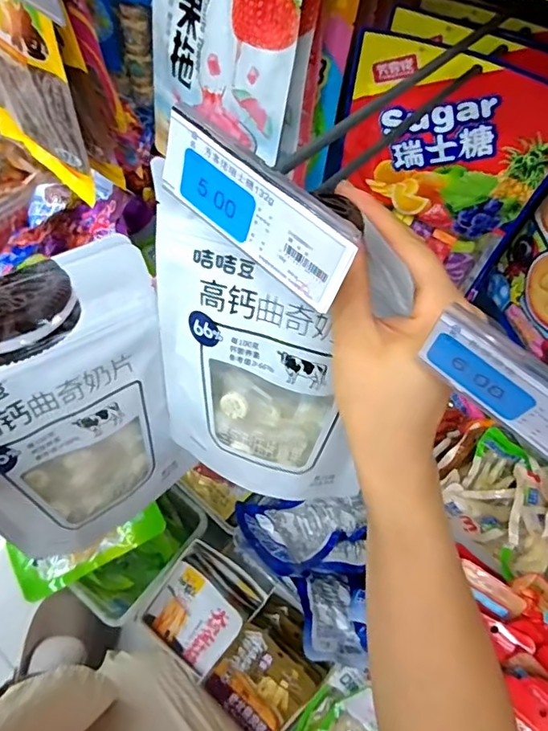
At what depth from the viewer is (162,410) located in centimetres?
39.5

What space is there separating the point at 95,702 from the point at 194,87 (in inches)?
21.57

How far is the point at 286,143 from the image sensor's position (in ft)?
1.42

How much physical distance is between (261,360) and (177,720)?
15.76 inches

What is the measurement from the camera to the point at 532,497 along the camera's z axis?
59.7 cm

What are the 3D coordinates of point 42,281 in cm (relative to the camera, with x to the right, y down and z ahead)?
(-13.0, -4.7, 29.3)

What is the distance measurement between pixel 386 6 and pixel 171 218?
10.01 inches

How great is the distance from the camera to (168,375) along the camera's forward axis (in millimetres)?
370

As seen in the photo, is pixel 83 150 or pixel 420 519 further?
pixel 83 150

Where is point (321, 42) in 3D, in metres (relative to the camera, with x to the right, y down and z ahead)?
(0.035, -0.237, 0.382)

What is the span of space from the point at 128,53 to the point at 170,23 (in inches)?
4.24

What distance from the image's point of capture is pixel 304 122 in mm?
432

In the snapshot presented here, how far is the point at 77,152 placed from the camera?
0.50 m

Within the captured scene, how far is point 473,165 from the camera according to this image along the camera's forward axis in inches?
15.96

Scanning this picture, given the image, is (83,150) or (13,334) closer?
(13,334)

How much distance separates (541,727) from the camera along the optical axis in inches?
17.99

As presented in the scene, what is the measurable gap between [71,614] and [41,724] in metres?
0.31

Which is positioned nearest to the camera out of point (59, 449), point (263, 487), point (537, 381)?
point (537, 381)

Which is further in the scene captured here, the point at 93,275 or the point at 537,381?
the point at 93,275

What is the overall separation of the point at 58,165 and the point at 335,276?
44.6 cm

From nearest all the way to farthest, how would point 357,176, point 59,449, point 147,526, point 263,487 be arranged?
point 59,449
point 263,487
point 357,176
point 147,526

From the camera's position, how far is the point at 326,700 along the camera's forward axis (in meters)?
0.56

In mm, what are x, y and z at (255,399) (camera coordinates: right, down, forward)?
(-12, 23, 348)
